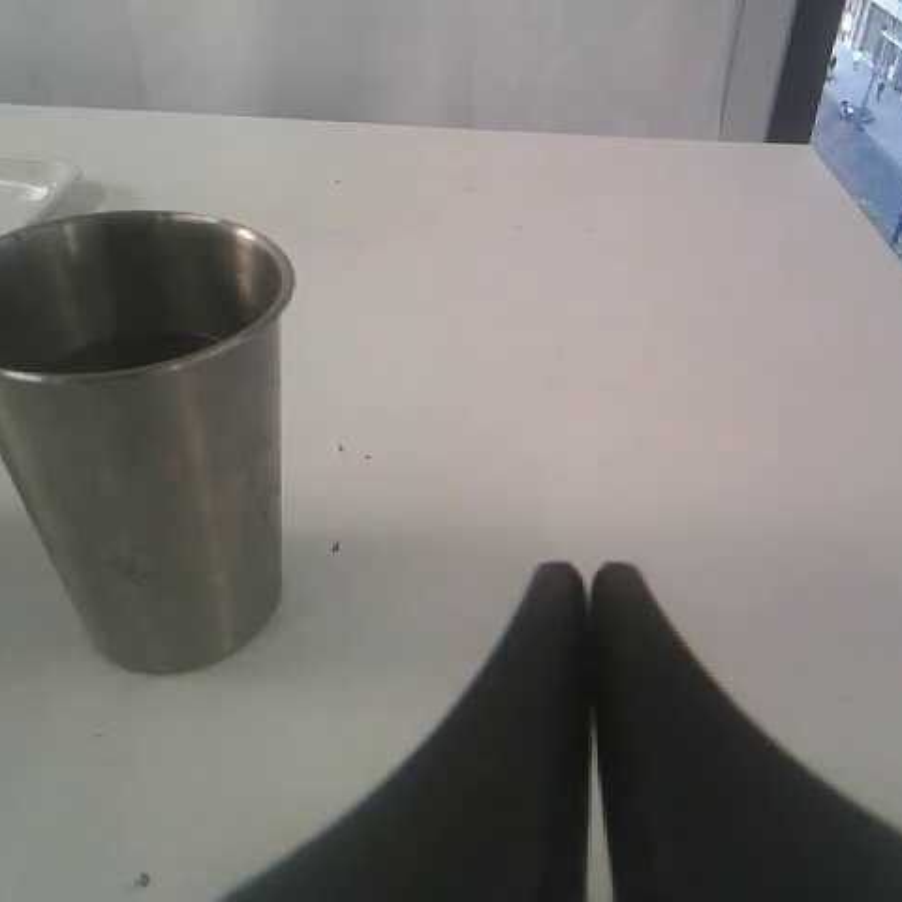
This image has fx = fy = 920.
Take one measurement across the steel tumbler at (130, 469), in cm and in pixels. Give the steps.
True size ≈ 14.5 cm
Opposite edges: (130, 211), (130, 669)
Size in the image = 669 - 211 = 458 px
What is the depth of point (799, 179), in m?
0.691
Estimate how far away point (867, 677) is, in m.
0.319
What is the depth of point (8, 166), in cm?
59.1
